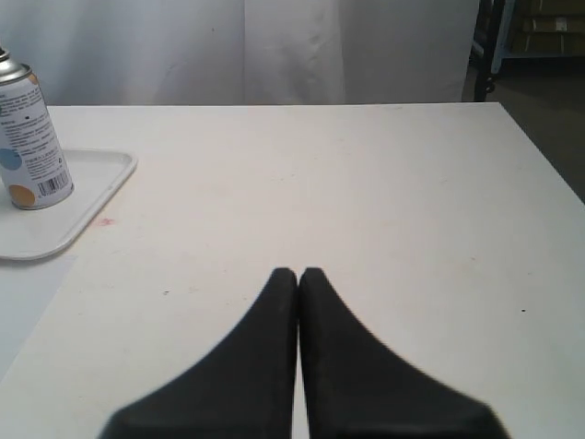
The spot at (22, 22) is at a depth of 835 millimetres.
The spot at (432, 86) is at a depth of 881 millimetres.
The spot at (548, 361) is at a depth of 317 millimetres.
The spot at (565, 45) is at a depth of 3036 millimetres.
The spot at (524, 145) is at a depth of 577 millimetres.
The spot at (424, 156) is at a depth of 559 millimetres.
